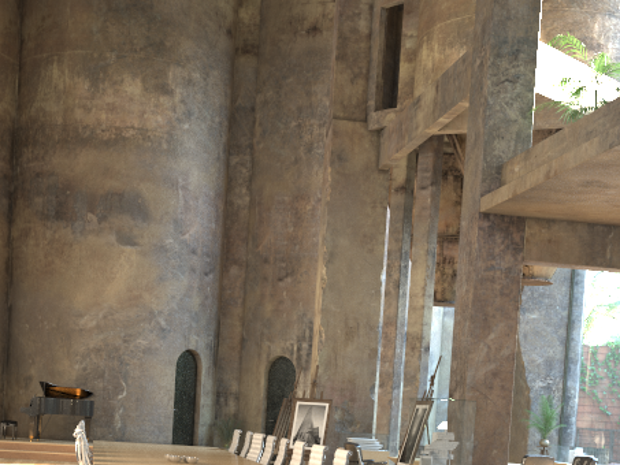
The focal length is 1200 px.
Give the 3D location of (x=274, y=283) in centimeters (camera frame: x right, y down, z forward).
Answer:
(-85, 121, 2902)

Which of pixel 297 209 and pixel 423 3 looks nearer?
pixel 423 3

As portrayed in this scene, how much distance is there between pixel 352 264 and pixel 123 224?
767cm

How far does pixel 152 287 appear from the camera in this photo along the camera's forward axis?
2773 cm

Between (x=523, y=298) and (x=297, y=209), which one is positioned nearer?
(x=523, y=298)

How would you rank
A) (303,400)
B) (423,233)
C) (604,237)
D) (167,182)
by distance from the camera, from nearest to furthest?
(604,237) → (303,400) → (423,233) → (167,182)

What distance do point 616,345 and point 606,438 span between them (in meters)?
2.92

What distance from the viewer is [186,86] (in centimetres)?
2872

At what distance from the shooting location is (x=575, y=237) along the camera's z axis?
15.3 meters

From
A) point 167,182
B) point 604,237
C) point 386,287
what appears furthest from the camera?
point 167,182

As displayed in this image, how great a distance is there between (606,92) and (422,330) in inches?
205

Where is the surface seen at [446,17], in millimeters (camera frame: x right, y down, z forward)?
(2094, -3203, 19551)

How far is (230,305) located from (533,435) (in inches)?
411

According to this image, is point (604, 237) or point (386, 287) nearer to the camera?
point (604, 237)

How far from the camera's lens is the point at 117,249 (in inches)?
1086

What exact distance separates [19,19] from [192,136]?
4.94 meters

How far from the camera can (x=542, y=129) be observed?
19.1 metres

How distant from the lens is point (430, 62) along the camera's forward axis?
19.8 meters

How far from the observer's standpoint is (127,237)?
2767cm

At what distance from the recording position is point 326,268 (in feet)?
71.4

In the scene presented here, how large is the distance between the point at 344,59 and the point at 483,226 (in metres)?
8.05

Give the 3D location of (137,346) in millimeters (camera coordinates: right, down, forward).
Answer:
(-3913, 2549, 27417)

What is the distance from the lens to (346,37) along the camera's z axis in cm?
2248
